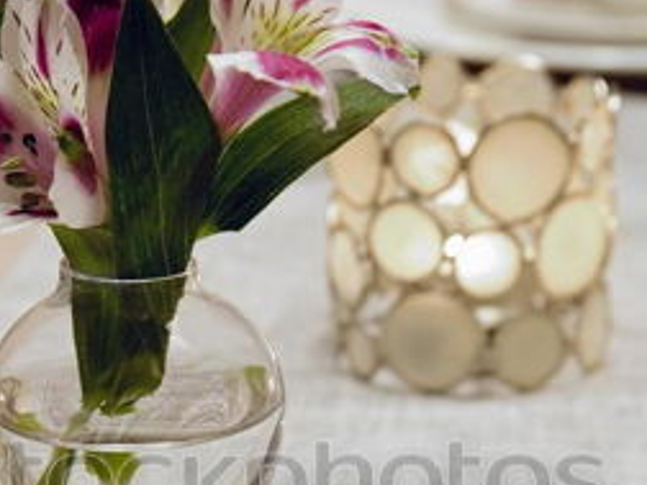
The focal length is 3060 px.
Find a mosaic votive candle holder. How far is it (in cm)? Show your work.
Pixel: (476, 232)
Edge pixels: (414, 386), (543, 68)
Span in pixels = sqrt((543 - 414)**2 + (386 - 68)**2) = 343 px
Actual span ~ 9.8 cm
Depth = focal length * actual span / span in pixels = 3060 * 9.8 / 343 = 87.4 cm
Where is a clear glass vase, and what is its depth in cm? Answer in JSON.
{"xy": [134, 434], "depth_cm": 71.2}
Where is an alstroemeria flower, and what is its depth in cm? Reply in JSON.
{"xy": [24, 101], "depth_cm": 67.9}
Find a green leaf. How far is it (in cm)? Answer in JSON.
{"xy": [155, 147], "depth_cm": 67.3}
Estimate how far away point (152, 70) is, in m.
0.663
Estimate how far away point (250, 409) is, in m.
0.720
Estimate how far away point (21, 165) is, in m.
0.682
